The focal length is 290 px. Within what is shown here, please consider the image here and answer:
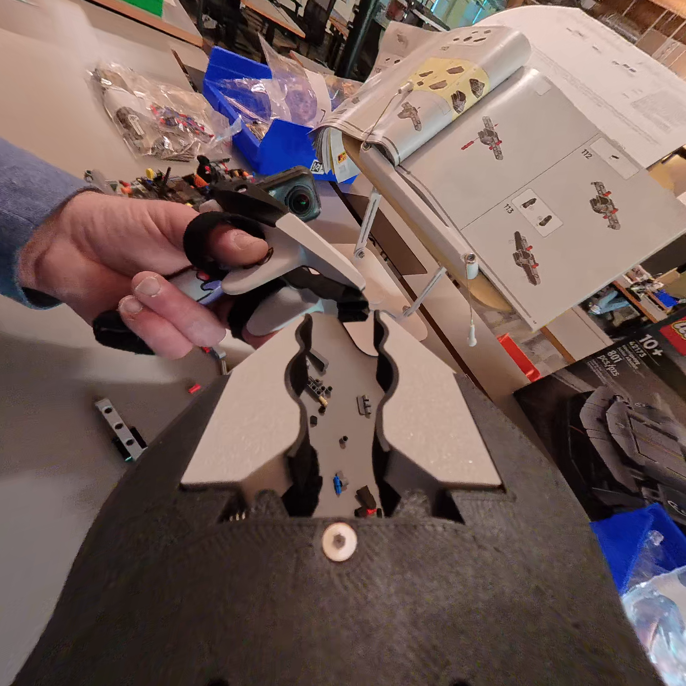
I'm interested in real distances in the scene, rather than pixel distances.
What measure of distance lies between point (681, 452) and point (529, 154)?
15.86 inches

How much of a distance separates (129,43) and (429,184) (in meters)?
1.570

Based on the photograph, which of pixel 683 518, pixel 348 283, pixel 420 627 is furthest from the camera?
pixel 683 518

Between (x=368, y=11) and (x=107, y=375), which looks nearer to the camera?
(x=107, y=375)

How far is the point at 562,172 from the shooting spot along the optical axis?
1.022 ft

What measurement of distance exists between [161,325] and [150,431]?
120 mm

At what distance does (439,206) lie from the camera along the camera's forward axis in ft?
1.054

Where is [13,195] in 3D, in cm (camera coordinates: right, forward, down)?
(-18.7, 16.3, -8.3)

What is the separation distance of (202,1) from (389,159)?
4.305 m

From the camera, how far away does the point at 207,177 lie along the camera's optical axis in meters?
0.401

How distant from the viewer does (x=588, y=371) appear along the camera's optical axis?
0.429m

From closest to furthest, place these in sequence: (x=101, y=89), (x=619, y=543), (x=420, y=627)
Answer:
(x=420, y=627), (x=619, y=543), (x=101, y=89)

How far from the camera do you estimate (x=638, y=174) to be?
30.0 centimetres

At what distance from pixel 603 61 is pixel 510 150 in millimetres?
201

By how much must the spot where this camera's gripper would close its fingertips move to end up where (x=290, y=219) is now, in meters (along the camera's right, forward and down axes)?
(-0.030, 0.010, -0.055)

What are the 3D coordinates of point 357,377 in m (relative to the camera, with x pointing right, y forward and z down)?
(0.019, 0.377, 0.045)

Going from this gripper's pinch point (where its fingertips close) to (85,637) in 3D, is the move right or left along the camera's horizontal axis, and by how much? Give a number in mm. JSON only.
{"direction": "left", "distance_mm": 37}

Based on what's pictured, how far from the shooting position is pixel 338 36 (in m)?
4.089

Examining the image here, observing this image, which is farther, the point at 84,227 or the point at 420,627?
the point at 84,227

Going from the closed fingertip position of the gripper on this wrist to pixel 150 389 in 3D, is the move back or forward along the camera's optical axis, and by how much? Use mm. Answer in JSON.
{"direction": "forward", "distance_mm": 107}

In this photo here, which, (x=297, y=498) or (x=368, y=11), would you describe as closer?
(x=297, y=498)

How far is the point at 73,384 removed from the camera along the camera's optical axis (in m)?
0.235

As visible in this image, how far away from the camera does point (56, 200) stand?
0.169 metres

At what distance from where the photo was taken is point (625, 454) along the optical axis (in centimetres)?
39.6

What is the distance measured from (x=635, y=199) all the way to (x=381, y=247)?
1.252 feet

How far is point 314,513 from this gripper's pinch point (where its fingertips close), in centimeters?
20.7

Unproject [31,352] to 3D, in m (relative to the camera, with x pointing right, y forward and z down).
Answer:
(-0.253, 0.234, 0.008)
